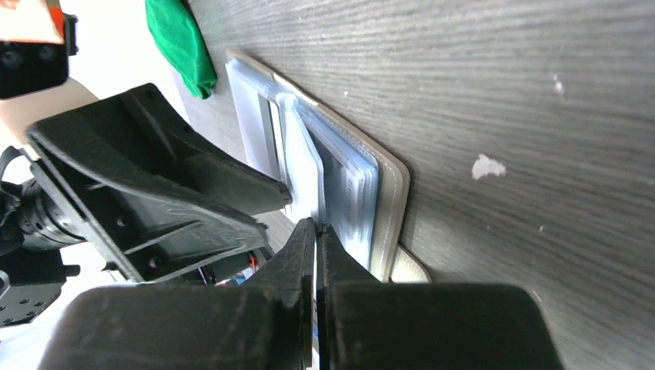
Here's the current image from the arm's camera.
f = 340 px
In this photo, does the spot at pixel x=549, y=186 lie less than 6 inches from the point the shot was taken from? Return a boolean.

true

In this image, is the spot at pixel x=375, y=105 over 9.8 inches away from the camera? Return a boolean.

false

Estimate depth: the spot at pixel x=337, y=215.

Estimated at 5.9 inches.

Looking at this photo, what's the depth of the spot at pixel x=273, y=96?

That's 6.9 inches.

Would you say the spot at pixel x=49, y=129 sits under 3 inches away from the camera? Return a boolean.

false

